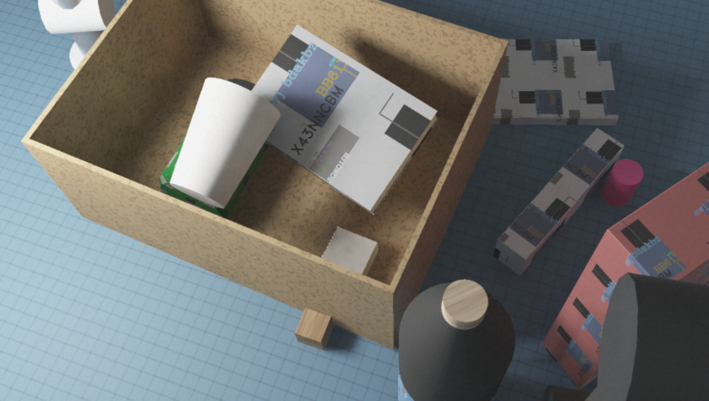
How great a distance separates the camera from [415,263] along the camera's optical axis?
0.738 meters

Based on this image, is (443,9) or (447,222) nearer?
(447,222)

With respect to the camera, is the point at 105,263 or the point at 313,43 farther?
the point at 105,263

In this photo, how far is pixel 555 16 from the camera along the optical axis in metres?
1.018

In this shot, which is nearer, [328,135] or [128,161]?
[328,135]

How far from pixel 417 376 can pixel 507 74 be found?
0.505 meters

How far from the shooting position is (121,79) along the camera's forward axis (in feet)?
2.869

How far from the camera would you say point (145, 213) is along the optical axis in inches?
30.94

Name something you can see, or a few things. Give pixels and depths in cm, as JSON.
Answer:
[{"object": "book", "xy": [342, 119], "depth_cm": 80.8}, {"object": "block", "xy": [314, 328], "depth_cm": 80.2}]

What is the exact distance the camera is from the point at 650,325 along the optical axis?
0.361m

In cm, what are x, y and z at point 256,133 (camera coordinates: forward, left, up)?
(75.6, 9.7, 6.6)

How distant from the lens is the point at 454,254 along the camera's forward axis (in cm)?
86.7

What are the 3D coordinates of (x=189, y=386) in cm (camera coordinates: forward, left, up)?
(81.1, 17.4, -19.6)

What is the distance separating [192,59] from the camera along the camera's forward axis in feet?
3.310

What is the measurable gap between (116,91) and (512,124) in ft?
1.544

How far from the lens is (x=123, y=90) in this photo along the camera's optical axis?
885mm

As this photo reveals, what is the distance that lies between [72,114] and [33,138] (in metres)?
0.058

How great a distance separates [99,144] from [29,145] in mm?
122
